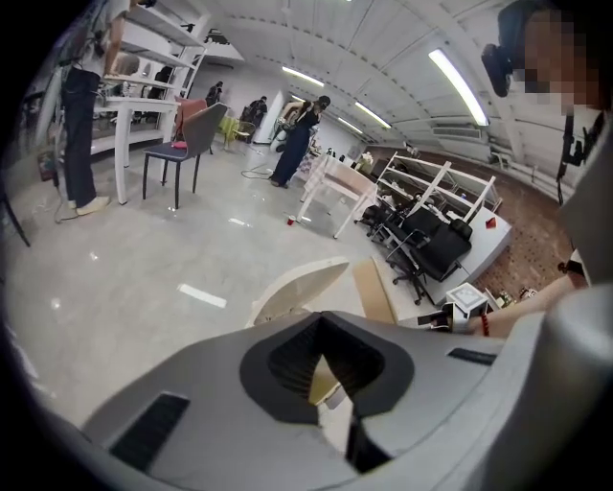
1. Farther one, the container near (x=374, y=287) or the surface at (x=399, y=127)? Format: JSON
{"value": "surface at (x=399, y=127)"}
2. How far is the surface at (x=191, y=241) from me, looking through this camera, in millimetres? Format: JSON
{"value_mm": 743}
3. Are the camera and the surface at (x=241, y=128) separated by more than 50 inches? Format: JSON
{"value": true}
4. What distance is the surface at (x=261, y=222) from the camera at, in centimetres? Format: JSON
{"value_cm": 126.0}
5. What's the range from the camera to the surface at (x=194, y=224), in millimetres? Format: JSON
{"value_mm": 845}
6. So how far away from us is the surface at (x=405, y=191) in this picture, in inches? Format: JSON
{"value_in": 125.3}
